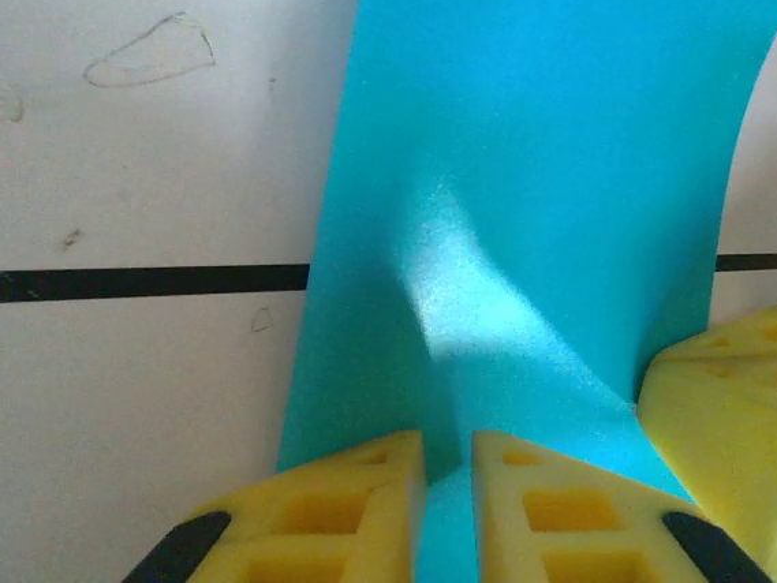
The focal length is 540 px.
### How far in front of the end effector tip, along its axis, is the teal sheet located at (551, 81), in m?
0.027

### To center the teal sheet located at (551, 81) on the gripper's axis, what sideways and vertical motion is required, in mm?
18 right and 59 up

